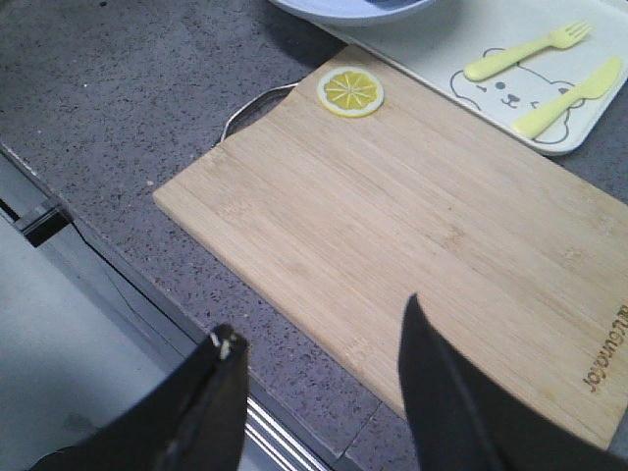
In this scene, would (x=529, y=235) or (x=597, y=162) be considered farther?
(x=597, y=162)

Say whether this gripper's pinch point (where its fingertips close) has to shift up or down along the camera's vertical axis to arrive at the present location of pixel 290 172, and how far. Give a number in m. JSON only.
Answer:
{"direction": "up", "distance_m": 0.072}

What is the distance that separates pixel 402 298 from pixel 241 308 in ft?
0.358

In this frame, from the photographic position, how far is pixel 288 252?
337 mm

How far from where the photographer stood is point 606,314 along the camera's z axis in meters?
0.325

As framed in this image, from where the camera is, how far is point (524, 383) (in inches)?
11.70

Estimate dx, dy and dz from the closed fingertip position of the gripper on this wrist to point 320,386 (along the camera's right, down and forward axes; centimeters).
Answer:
(0.3, 7.0, 19.0)

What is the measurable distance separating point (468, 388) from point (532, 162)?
356mm

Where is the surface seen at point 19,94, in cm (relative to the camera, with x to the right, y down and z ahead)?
(-25.1, -11.1, 41.9)

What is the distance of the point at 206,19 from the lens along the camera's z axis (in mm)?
489

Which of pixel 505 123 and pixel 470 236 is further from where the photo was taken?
pixel 505 123

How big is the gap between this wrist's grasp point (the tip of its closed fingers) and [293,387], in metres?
0.202

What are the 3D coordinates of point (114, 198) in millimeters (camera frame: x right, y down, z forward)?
(-150, -19, 370)

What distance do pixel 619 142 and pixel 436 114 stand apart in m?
0.171

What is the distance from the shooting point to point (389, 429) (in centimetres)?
29.6

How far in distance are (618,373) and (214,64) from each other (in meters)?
0.402

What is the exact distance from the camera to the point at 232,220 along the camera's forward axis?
348 millimetres

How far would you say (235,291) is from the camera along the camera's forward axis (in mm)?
337

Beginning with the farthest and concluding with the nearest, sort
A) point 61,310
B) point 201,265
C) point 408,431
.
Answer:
point 61,310
point 201,265
point 408,431

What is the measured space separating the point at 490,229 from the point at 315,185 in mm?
133

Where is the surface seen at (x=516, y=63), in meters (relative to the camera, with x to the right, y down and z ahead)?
(0.201, -0.157, 0.477)

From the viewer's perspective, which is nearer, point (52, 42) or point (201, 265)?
point (201, 265)

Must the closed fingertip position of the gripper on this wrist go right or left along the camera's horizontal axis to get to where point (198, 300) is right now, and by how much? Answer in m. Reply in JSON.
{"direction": "left", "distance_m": 0.080}

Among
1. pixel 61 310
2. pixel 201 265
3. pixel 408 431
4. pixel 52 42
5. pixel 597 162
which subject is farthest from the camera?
pixel 61 310

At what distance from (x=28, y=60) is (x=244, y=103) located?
20.1 centimetres

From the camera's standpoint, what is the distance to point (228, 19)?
49.2 centimetres

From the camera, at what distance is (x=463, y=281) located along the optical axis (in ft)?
1.091
